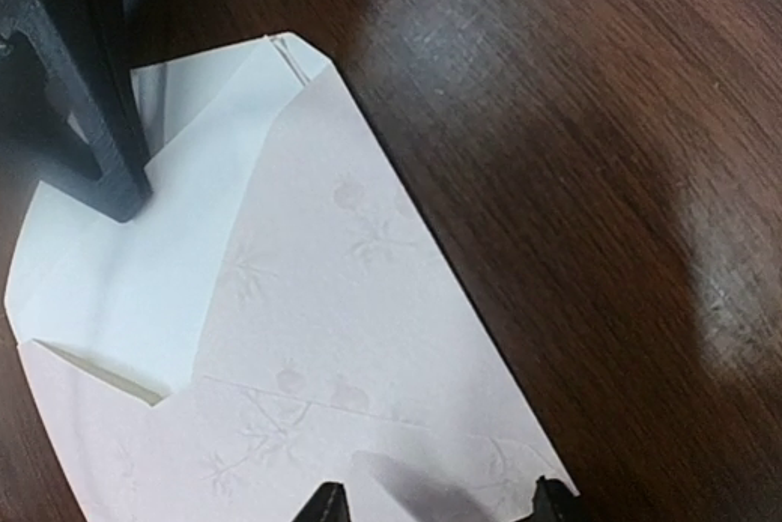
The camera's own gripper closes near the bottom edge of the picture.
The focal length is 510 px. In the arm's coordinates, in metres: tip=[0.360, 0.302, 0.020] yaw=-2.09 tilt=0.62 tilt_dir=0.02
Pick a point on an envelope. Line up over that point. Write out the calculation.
Envelope: pixel (236, 349)
Going straight down, the gripper lands at: (454, 493)
Error right in the picture ≈ -0.058 m
Error up in the picture ≈ 0.029 m
Picture right, in the arm's axes = (cos(yaw), sin(yaw)) = (cos(-2.09), sin(-2.09)) = (-0.496, -0.868)
Picture up, in the arm's axes = (-sin(yaw), cos(yaw)) = (0.868, -0.496)
Move = error right × picture right + error up × picture up = -0.058 × (-0.496, -0.868) + 0.029 × (0.868, -0.496) = (0.054, 0.036) m
New position = tip + move = (0.360, 0.302) + (0.054, 0.036) = (0.414, 0.338) m
Distance to move = √(0.054² + 0.036²) = 0.065 m
Lined up to begin with (within 0.02 m)? 0.065 ≥ 0.02, so no
